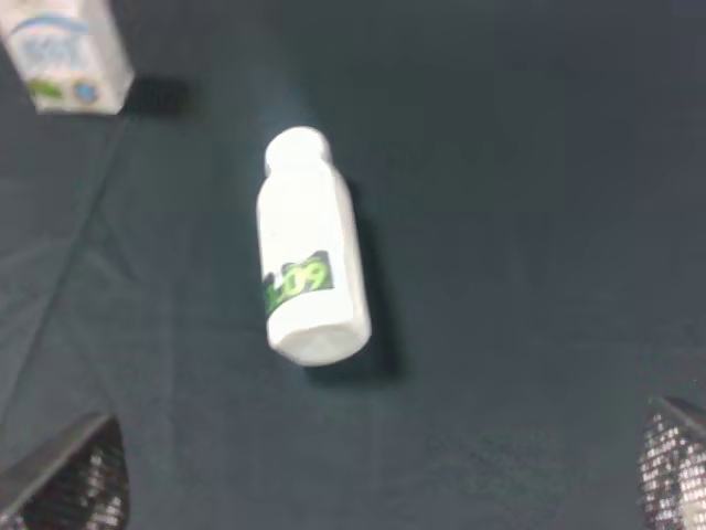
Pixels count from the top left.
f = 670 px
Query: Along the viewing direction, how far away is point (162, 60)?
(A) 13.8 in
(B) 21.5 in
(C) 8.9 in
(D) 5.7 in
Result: B
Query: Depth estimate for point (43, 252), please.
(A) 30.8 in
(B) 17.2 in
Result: B
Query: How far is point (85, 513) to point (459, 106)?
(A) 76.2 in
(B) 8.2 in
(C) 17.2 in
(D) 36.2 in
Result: C
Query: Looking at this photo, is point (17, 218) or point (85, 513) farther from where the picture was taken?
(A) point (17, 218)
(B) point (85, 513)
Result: A
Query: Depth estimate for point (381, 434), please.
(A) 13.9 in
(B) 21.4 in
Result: A
